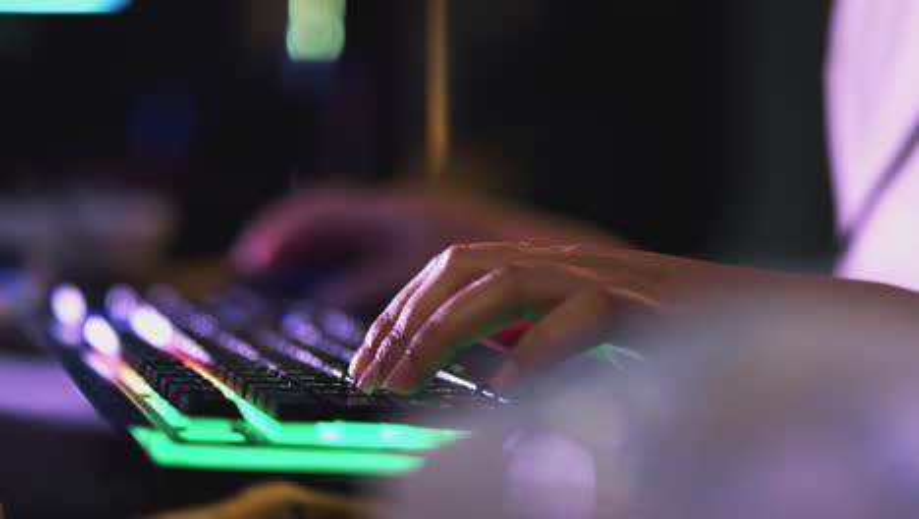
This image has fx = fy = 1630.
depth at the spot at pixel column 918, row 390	62 centimeters
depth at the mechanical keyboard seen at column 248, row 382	68 centimeters
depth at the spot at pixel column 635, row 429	60 centimeters
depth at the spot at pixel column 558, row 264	69 centimeters
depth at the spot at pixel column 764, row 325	64 centimeters
